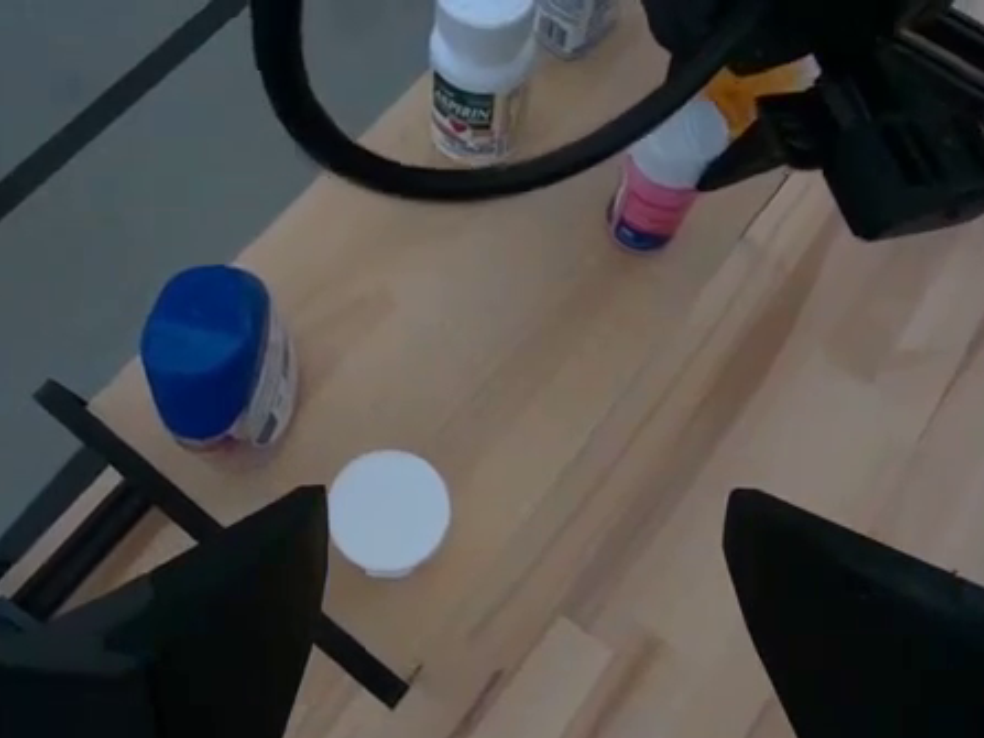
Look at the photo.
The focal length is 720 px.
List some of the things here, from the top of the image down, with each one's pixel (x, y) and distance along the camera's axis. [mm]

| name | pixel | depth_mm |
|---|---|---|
| white labeled container | [483, 53] | 314 |
| white labeled container | [388, 509] | 260 |

